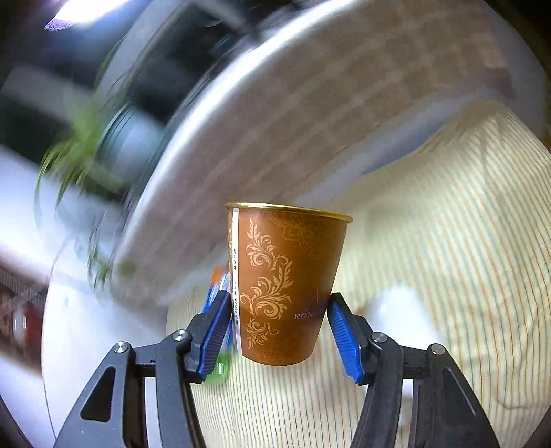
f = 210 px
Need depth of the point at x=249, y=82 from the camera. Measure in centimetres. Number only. 16.6
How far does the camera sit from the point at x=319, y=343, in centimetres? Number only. 21.1
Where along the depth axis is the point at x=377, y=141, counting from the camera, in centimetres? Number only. 23.0
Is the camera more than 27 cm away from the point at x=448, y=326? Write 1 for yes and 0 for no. 0
